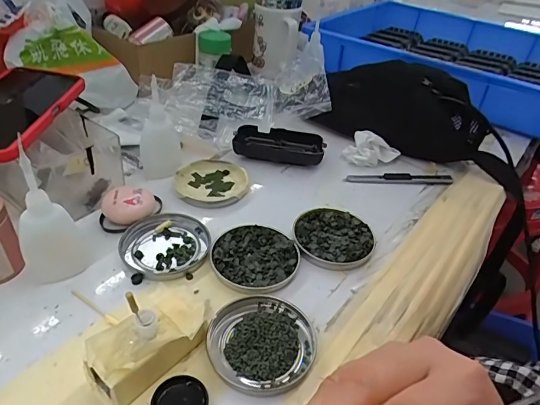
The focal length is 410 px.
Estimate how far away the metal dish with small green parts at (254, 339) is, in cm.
30.9
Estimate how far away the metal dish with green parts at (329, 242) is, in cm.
40.5
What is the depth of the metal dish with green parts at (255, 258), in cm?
37.6
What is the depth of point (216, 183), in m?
0.458
